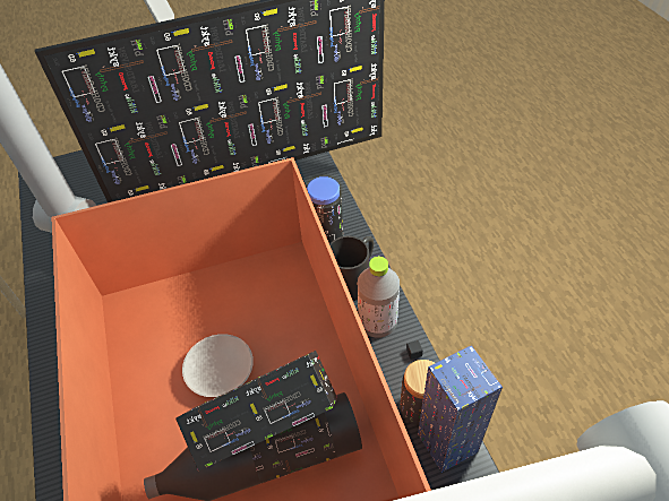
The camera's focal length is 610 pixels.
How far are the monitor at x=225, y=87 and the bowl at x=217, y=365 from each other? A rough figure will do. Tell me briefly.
About 47cm, straight-line.
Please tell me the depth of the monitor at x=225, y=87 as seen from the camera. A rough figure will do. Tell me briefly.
Maybe 102cm.
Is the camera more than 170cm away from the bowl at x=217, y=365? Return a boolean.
false
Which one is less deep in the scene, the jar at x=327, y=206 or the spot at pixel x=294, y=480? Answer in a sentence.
The spot at pixel x=294, y=480 is in front.
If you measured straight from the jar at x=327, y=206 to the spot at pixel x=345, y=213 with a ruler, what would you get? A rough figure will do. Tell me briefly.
Straight line: 17cm.
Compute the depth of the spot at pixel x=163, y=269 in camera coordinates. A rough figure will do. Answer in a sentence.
The camera is 115cm from the spot at pixel x=163, y=269.
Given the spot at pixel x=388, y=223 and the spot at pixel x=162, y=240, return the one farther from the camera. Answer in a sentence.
It's the spot at pixel x=388, y=223.
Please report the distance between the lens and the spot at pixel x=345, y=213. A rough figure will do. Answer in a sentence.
Its depth is about 126cm.
